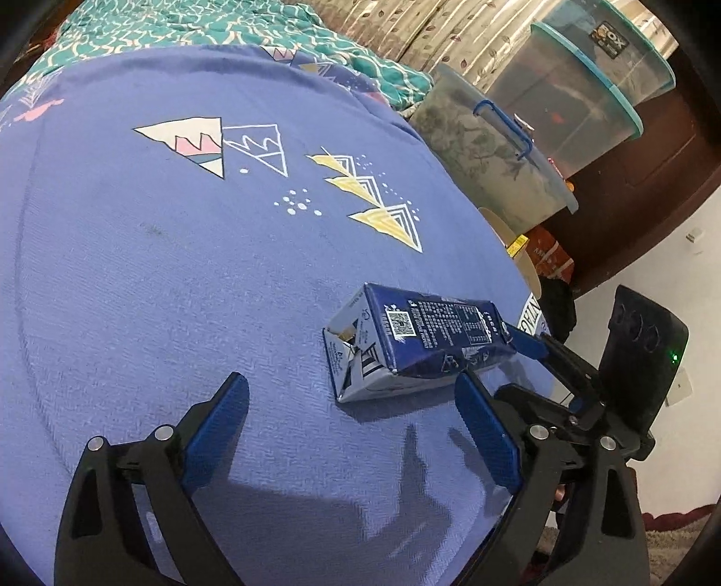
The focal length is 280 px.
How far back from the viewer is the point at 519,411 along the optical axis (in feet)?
0.408

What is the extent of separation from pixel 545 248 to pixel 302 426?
1370 mm

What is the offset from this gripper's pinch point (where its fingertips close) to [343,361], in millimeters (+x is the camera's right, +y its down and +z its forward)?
(-5, -6, 5)

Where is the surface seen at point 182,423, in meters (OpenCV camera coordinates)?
(-0.057, 0.040, 0.073)

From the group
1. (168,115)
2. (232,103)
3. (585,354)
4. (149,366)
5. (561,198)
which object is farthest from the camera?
(585,354)

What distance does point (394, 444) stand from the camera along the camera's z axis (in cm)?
14.5

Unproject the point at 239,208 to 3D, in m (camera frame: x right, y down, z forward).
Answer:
(-0.077, -0.065, 0.170)

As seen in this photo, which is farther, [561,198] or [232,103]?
[561,198]

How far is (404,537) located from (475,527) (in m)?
0.071

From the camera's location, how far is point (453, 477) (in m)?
0.153

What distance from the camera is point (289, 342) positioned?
144mm

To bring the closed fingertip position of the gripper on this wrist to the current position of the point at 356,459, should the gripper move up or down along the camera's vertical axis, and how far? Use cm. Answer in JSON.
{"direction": "down", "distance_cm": 4.8}

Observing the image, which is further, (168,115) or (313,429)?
(168,115)

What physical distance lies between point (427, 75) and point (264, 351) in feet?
3.439

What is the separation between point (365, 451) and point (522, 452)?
0.303ft

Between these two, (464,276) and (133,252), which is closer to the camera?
(133,252)

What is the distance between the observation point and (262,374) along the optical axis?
12.8 cm

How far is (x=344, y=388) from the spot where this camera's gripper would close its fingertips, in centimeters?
0.9

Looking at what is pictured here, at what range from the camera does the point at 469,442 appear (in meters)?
0.176

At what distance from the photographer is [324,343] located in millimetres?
155

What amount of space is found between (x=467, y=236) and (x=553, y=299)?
0.845m

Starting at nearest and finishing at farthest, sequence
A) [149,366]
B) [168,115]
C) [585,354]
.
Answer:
[149,366]
[168,115]
[585,354]

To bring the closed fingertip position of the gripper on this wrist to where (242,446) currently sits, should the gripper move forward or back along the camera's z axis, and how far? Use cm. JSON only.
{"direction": "back", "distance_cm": 2.5}

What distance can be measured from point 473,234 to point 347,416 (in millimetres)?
315

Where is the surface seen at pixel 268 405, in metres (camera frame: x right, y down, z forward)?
(-0.040, 0.049, 0.122)

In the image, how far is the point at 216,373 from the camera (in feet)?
0.378

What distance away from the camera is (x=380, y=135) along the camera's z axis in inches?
14.80
